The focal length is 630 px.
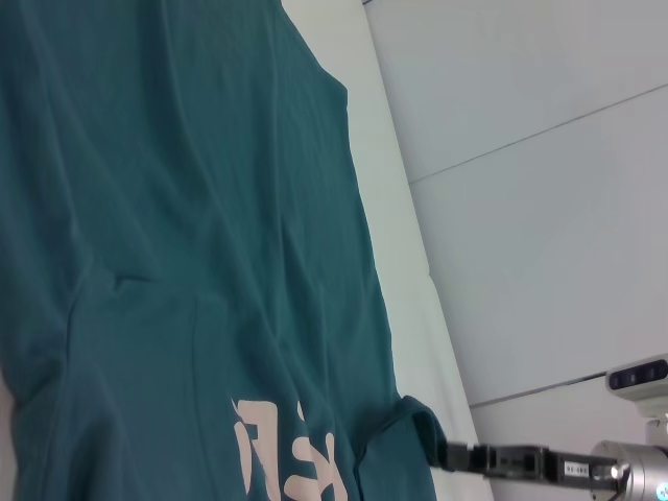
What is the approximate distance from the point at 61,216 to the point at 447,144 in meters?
0.874

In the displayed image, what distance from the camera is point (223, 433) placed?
295mm

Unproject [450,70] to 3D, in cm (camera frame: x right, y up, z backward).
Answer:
(20.7, 31.1, -107.7)

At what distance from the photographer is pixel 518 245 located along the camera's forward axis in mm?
942

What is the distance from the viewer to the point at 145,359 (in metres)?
0.255

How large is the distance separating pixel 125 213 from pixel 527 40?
912 mm

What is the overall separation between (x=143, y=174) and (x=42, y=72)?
0.071m

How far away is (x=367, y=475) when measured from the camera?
425 millimetres

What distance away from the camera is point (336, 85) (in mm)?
730

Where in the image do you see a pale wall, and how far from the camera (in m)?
[543, 209], 0.941 m

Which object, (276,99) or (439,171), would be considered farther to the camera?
(439,171)

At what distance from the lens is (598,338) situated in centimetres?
86.0

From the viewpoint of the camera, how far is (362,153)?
79.1cm

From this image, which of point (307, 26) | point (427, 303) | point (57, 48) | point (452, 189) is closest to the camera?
point (57, 48)

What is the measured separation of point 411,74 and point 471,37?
11.4 centimetres

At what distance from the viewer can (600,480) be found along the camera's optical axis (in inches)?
18.55

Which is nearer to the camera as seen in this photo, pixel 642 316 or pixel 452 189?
pixel 642 316

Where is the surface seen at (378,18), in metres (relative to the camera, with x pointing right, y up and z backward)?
(0.093, 0.434, -1.172)
